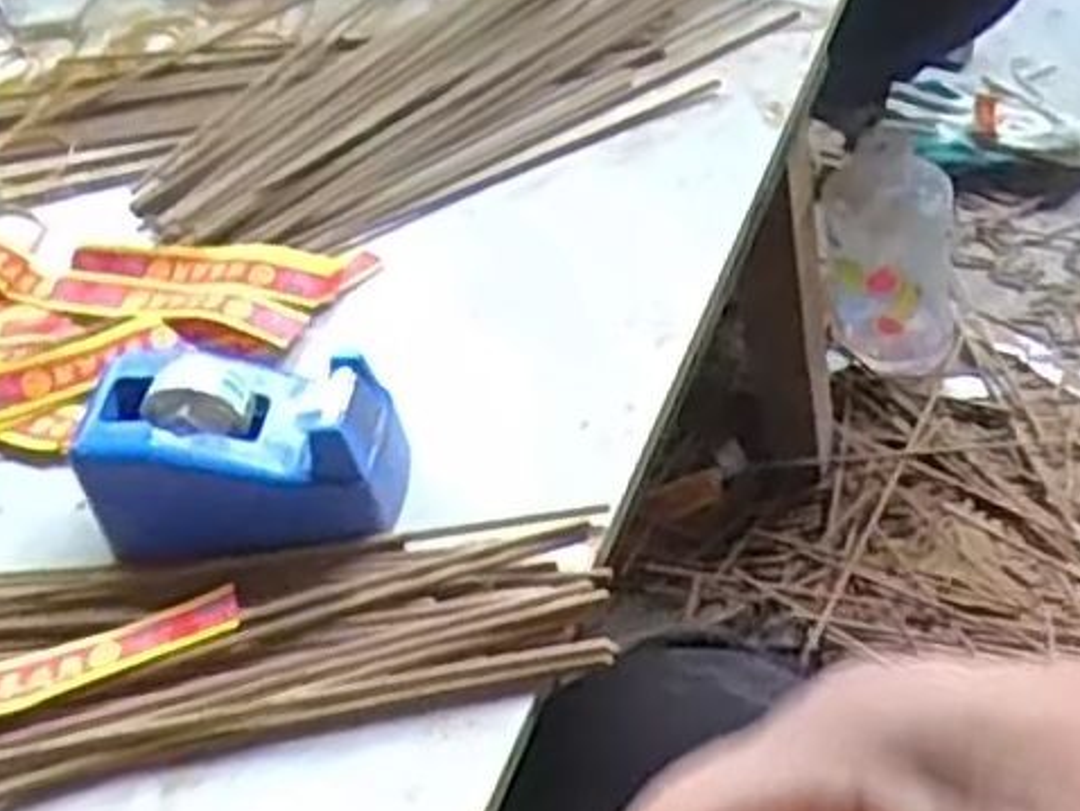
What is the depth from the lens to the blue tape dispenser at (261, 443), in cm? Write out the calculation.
Edge pixels: (70, 455), (410, 455)
Physical span parallel to the image plane ≈ 11.5 cm
Apparent span = 410 - 70 = 340 px
Focal length ≈ 1420 px
Depth = focal length · physical span / apparent span = 1420 · 11.5 / 340 = 48.0 cm
